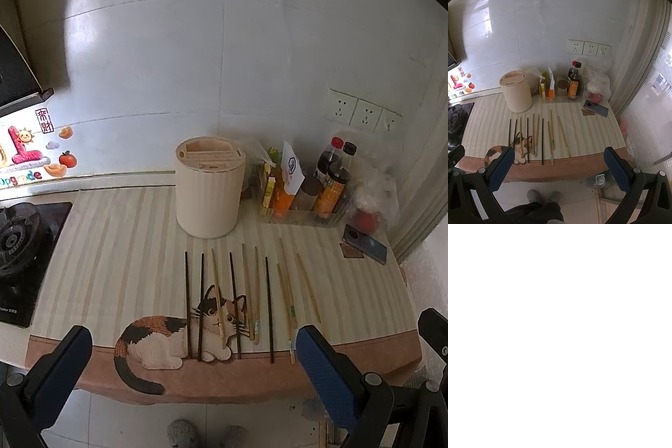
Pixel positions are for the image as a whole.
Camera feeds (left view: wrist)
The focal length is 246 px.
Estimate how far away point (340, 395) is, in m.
0.067
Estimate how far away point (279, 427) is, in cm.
87.0
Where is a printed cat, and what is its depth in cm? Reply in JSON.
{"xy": [175, 336], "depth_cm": 43.4}
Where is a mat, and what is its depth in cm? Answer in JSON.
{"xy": [119, 239], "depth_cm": 55.7}
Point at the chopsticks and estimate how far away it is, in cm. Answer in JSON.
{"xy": [234, 303], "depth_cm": 47.0}
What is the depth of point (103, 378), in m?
0.383
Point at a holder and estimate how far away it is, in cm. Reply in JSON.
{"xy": [211, 191], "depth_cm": 44.2}
